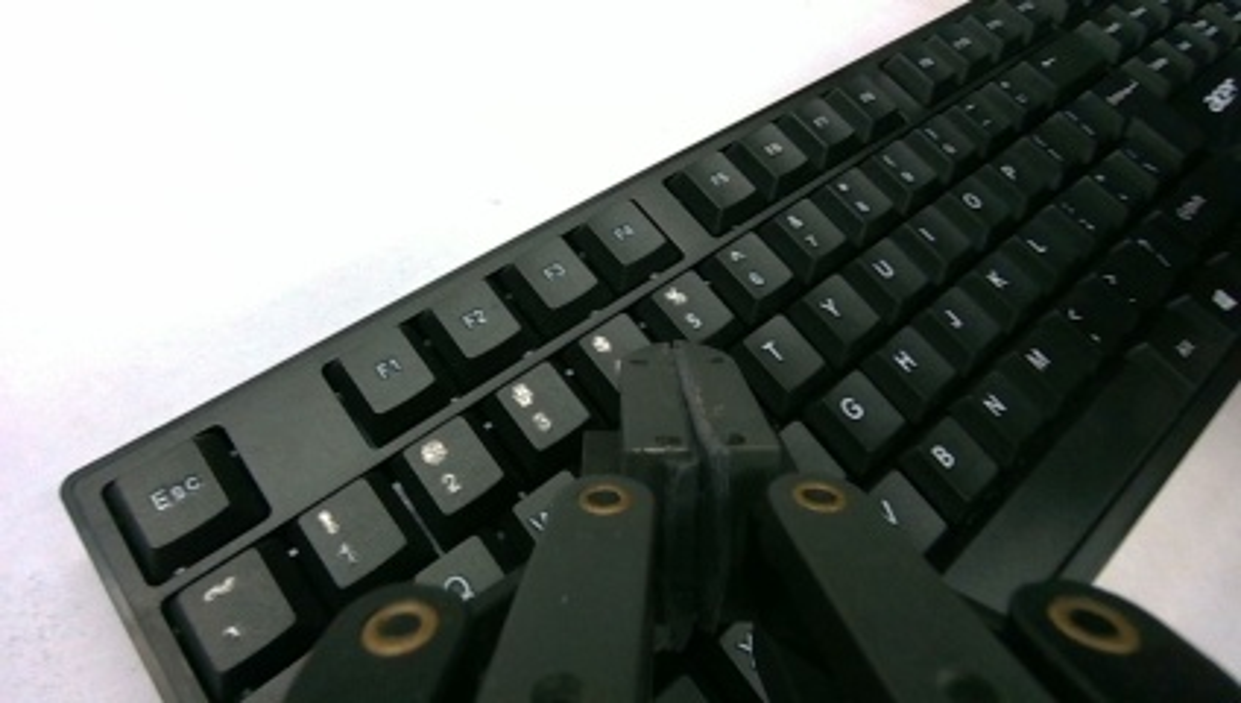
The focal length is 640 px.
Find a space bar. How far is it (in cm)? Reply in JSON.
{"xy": [1020, 549], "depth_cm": 12.3}
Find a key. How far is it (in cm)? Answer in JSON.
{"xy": [188, 505], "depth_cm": 10.0}
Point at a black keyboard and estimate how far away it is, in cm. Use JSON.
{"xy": [946, 241], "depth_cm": 15.3}
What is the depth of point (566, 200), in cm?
16.9
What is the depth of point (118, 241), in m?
0.144
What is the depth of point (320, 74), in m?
0.176
